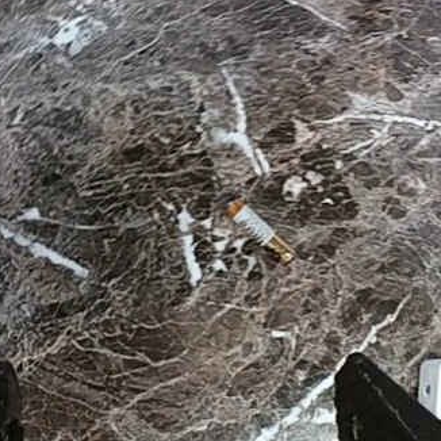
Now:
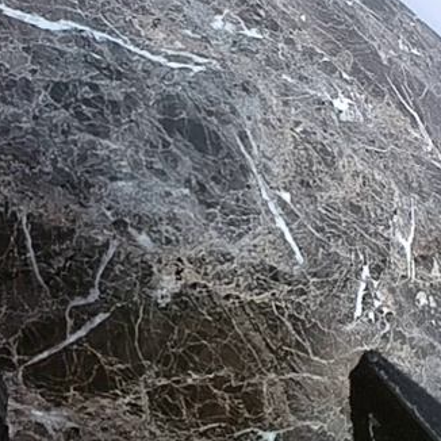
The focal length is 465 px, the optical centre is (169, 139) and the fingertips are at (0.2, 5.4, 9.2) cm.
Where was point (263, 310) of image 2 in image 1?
[66, 356]
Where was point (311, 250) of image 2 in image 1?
[93, 251]
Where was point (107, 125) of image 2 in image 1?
out of view
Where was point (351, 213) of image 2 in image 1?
[130, 163]
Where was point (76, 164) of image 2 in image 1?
out of view
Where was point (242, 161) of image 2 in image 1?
out of view
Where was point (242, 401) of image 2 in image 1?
out of view
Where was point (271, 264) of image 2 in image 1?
[49, 303]
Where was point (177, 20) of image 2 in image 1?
out of view
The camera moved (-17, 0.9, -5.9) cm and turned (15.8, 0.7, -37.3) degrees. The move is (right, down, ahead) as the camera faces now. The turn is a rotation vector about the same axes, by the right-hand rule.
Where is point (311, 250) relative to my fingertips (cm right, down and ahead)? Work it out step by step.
Match in image 1: (93, 251)
Lens distortion: significant, but it mostly cancels in the depth
Corrected for the turn = (93, 251) rotated by (-15.8, -0.7, 37.3) degrees = (-20, 309)
Shift in x = -20 − 311 = -331 px
Pixels from centre = -20 − 169 = -189 px
Depth = (focal length × move right − pixels from centre × move ahead) ÷ shift = (465 × (-17) − (-189) × (-5.9)) ÷ (-331) = (-7905 − 1115.1) ÷ (-331) = -9020.1 ÷ (-331) = 27.3 cm
Right of the camera ≈ 8.8 cm
Down from the camera ≈ 6.9 cm
From the fingertips = (right, down, depth) − fingertips = (8.8, 6.9, 27.3) − (0.2, 5.4, 9.2) = (8.6, 1.5, 18.1) cm
Between the fingers? no
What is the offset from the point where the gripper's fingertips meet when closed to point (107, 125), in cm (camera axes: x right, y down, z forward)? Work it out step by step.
Match in image 1: out of view, so can't triangulate
Depth ≈ 23.8 cm
Right of the camera = (x − centre x) × depth ÷ focal length = (107 − 169) × 23.8 ÷ 465 = -3.2 cm
Down from the camera = (y − centre y) × depth ÷ focal length = (125 − 139) × 23.8 ÷ 465 = -0.7 cm
From the fingertips = (right, down, depth) − fingertips = (-3.2, -0.7, 23.8) − (0.2, 5.4, 9.2) = (-3.4, -6.1, 14.6) cm
Between the fingers? no
